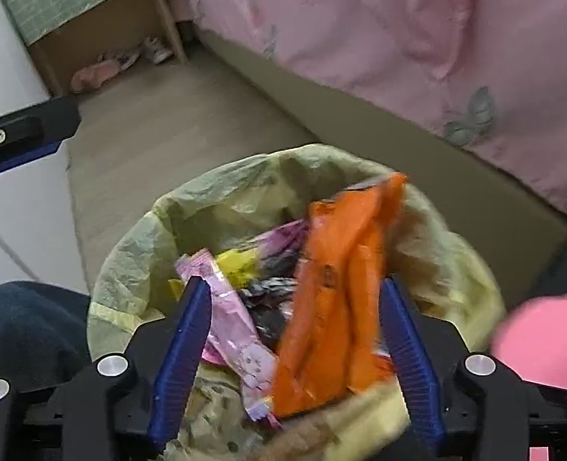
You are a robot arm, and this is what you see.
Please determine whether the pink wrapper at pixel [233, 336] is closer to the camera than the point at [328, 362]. no
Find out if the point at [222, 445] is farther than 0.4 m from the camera no
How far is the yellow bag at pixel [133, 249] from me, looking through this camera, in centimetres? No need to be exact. roughly 26 cm
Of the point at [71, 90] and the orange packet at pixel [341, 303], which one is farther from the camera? the point at [71, 90]
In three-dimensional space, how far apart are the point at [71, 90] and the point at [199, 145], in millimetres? roughly 955 mm
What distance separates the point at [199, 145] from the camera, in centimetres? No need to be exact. roughly 118 cm
